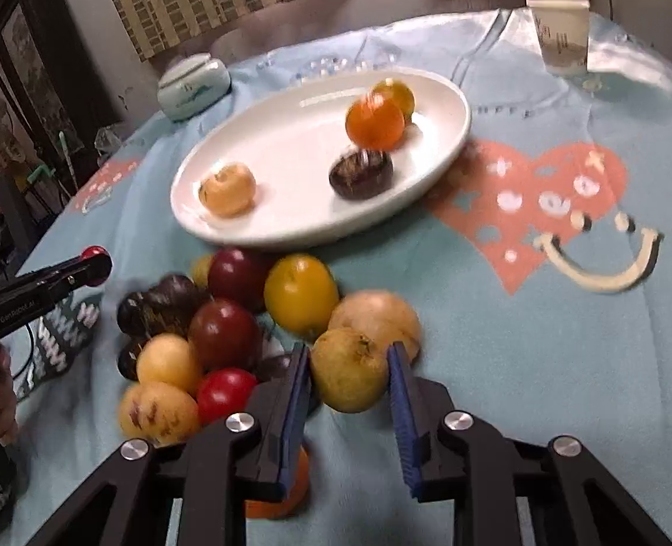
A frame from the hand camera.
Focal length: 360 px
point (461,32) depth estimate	42.6cm
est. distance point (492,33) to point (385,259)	43.8cm
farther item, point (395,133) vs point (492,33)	point (492,33)
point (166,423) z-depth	14.3cm
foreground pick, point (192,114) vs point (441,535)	point (441,535)
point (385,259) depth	20.8cm
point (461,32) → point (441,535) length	57.6cm
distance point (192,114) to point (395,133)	44.2cm
